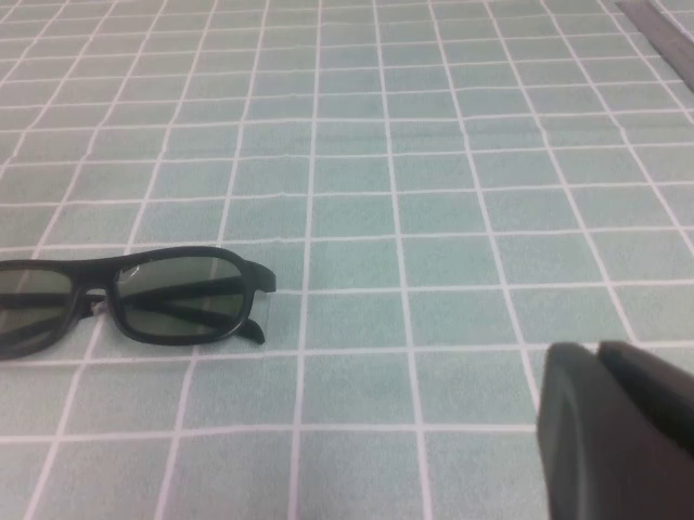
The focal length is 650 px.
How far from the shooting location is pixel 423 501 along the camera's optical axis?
235mm

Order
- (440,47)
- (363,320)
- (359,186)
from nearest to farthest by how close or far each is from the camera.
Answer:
(363,320), (359,186), (440,47)

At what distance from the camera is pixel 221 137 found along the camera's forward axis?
1.399 feet

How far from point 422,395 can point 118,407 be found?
0.410ft

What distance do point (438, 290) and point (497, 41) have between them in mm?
289

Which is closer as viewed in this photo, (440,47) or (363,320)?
(363,320)

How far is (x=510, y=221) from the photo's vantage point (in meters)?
0.351

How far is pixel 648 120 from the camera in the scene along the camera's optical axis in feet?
1.383

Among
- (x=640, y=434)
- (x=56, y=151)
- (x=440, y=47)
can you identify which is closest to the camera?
(x=640, y=434)

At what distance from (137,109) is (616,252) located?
1.062 feet

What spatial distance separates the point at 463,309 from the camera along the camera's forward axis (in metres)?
0.304

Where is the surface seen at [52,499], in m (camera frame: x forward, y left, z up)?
(0.241, 0.104, -0.085)

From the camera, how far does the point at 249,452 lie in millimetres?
252

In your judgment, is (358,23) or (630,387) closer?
(630,387)

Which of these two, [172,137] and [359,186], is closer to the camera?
[359,186]

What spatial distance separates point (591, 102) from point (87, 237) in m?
0.332

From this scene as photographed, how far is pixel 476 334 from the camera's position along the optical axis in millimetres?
292

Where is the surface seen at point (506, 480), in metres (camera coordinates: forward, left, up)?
(0.240, -0.062, -0.078)

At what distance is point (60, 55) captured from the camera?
20.75 inches

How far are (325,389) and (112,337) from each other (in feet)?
0.338

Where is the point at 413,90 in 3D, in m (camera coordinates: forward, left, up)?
(0.464, -0.054, 0.126)

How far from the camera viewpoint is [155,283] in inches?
12.79
